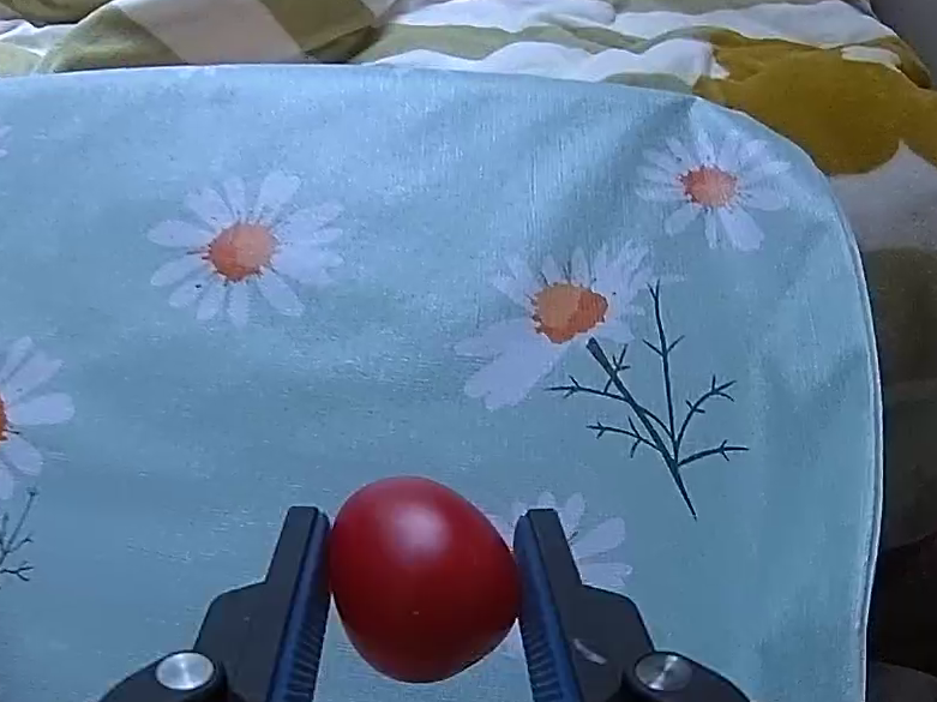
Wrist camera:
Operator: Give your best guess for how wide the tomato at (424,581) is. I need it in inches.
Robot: 1.1 inches
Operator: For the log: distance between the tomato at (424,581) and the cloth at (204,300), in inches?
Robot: 5.2 inches
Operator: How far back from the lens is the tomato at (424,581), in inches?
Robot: 4.1 inches
